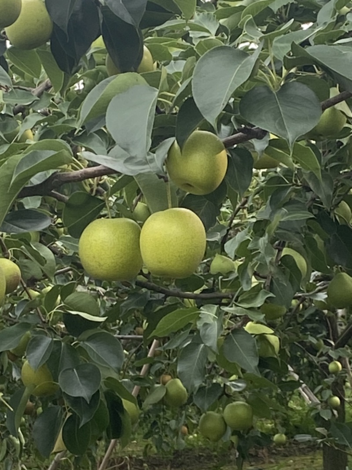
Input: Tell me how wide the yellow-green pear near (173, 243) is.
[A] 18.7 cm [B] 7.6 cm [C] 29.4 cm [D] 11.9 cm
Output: B
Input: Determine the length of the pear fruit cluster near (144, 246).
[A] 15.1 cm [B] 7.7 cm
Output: A
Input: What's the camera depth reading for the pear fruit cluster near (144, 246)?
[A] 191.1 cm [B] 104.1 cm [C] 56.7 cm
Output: B
